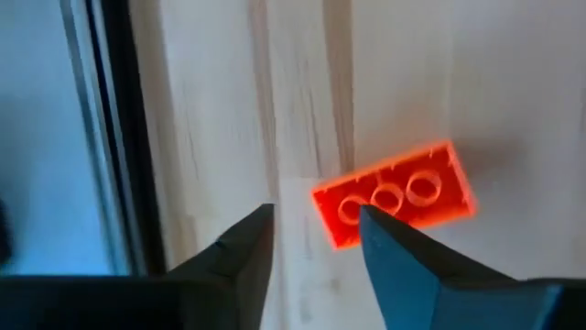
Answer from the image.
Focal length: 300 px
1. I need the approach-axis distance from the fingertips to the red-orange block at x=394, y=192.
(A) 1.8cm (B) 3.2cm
(A)
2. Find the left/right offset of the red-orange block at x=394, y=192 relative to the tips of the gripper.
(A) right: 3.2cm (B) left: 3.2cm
(A)
